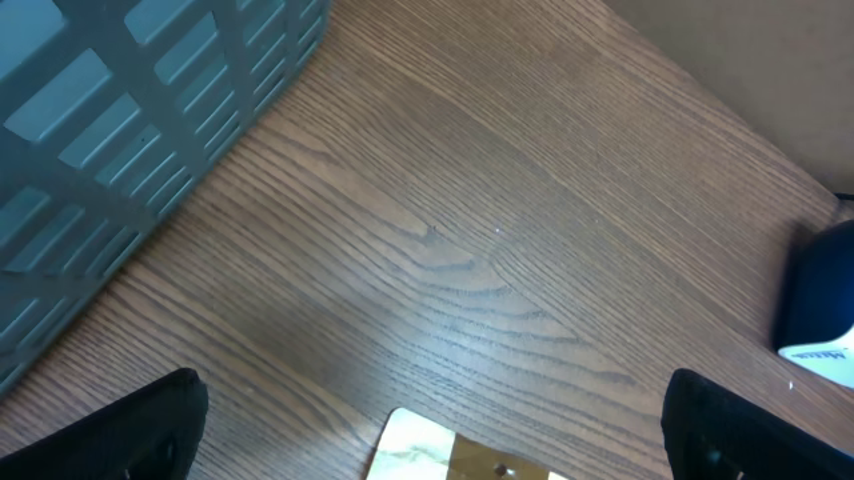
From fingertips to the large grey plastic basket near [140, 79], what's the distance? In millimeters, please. Estimated at 122 mm.
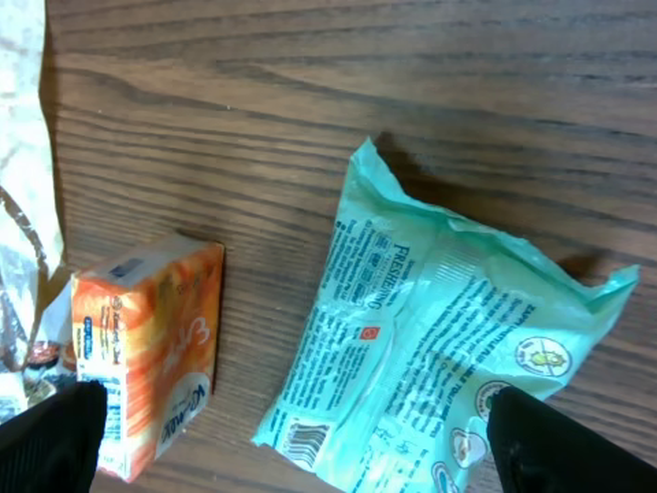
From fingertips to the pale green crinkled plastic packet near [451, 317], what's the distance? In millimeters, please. Estimated at 51 mm.
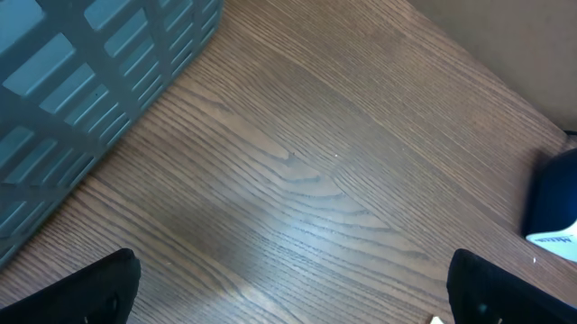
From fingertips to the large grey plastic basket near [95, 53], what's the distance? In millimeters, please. Estimated at 122 mm.
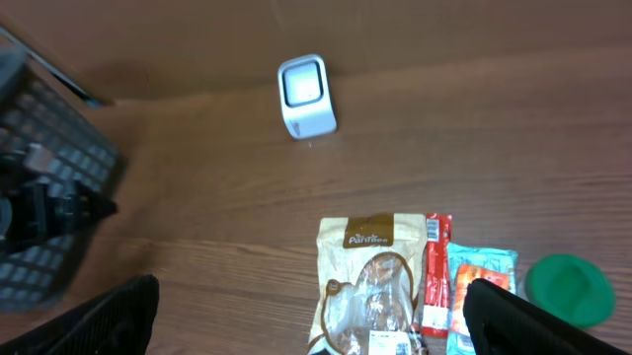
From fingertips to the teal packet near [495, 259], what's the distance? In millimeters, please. Estimated at 348 mm.
